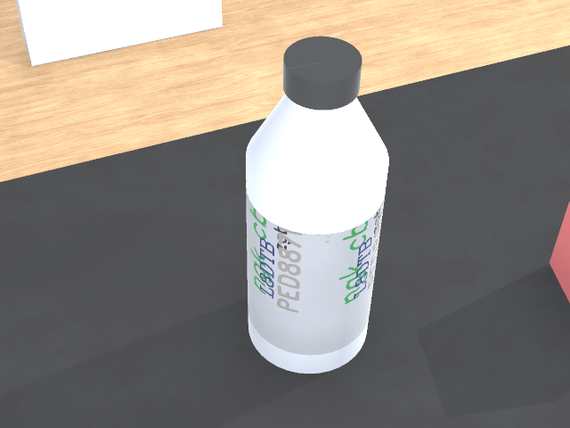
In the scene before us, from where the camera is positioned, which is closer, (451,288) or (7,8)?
(451,288)

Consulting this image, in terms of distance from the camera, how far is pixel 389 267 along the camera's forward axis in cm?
49.4

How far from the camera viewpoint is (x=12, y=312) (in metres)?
0.467

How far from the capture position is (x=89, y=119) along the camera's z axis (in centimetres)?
156.3

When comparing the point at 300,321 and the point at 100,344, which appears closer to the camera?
the point at 300,321

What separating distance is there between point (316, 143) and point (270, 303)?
9.3 cm

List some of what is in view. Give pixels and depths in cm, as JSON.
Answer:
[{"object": "bottle", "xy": [313, 212], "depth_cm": 36.7}]

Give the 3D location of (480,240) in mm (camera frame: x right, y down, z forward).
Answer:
(108, 15, 509)

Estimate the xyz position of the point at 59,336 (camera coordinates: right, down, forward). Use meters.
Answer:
(-0.112, 0.061, 0.457)

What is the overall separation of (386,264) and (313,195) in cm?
14.3

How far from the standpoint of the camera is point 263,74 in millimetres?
1663

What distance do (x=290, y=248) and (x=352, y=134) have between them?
0.057 metres

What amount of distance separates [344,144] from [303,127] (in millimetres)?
17

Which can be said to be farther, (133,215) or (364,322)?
(133,215)

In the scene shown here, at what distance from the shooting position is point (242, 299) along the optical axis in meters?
0.476

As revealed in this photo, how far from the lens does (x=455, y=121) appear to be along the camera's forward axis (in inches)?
22.92

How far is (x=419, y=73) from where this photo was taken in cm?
167.4

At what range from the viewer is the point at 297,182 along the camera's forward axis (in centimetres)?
36.3
